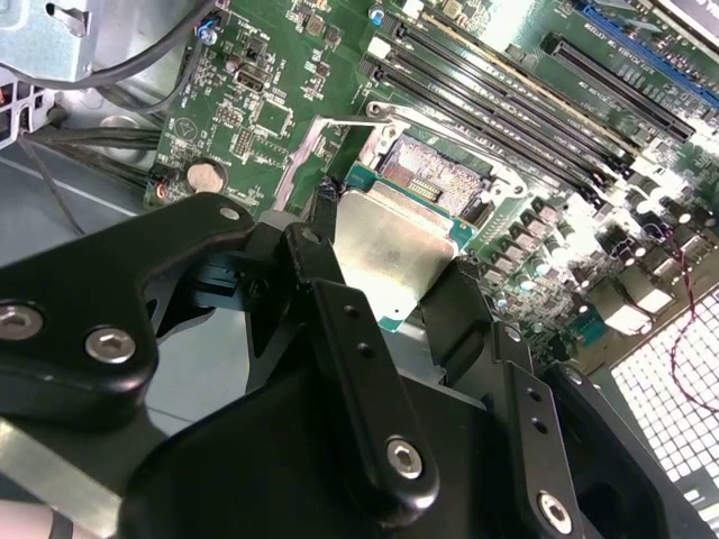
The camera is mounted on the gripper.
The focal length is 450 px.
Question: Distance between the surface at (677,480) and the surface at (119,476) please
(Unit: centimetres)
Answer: 26.9 cm.

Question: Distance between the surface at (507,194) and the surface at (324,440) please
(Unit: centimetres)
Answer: 21.4 cm.

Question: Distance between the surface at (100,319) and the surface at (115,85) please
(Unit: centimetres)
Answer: 22.7 cm.

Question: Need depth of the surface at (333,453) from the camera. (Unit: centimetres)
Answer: 6.9 cm.

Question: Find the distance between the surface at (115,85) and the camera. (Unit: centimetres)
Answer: 24.1 cm.

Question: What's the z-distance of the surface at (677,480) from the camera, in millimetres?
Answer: 224 mm.

